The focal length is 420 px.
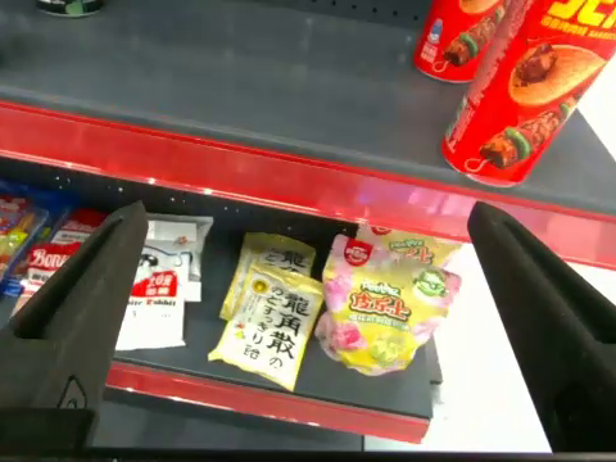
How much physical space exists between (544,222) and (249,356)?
0.433 meters

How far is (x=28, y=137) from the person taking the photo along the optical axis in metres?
0.292

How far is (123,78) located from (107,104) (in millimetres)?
45

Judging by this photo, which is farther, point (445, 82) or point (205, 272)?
point (205, 272)

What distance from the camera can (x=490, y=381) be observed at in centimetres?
136.9

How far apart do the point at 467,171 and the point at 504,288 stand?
21.9cm

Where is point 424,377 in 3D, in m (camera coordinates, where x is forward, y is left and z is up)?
(0.673, -0.179, -0.230)

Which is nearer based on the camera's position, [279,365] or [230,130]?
[230,130]

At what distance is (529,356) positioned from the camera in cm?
9.8

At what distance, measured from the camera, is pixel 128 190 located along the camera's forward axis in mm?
755

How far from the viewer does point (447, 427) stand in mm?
1255

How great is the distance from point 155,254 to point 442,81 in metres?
0.487

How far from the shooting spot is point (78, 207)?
2.485 feet

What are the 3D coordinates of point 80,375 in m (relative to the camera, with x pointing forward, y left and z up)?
(0.078, 0.044, -0.028)

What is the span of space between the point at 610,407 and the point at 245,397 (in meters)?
0.591

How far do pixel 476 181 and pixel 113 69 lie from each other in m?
0.304

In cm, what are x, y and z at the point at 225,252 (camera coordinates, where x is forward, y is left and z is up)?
(75.0, 15.0, -3.8)

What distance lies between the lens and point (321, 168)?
30.0cm

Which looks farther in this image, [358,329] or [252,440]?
[252,440]

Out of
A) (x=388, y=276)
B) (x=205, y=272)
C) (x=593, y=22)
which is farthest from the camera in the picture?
(x=205, y=272)

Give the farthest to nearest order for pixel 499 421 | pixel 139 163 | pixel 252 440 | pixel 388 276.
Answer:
pixel 499 421
pixel 252 440
pixel 388 276
pixel 139 163

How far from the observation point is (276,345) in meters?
0.630

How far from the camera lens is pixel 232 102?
13.19 inches
